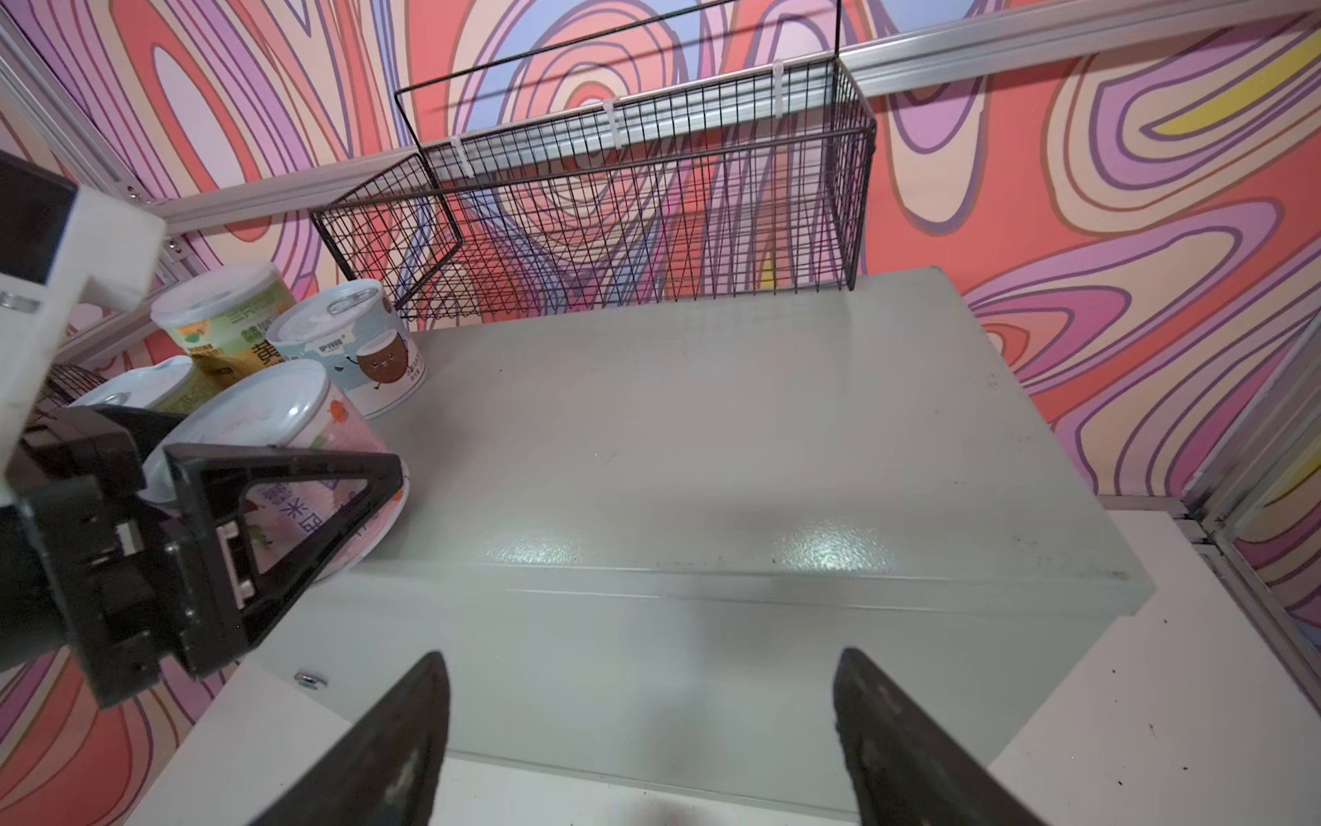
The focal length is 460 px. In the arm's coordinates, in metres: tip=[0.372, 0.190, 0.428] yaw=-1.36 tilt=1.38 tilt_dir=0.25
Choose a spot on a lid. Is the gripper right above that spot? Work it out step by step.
Lid: at (222, 288)
Where the gripper would land: (678, 786)
Offset right in the picture: about -0.262 m
Offset up in the picture: about 0.241 m
Picture right, in the arm's axes = (cos(yaw), sin(yaw)) = (cos(-1.36), sin(-1.36)) = (0.209, -0.978)
Picture up, in the arm's axes = (-sin(yaw), cos(yaw)) = (0.978, 0.209)
Move = offset right * picture right + offset up * picture up = -0.262 * (0.209, -0.978) + 0.241 * (0.978, 0.209) = (0.181, 0.307) m
Goal = tip + move = (0.372, 0.190) + (0.181, 0.307) = (0.553, 0.497) m
Length of the move = sqrt(0.181^2 + 0.307^2) = 0.356 m
Lined up (within 0.02 m)? 0.356 >= 0.02, so no
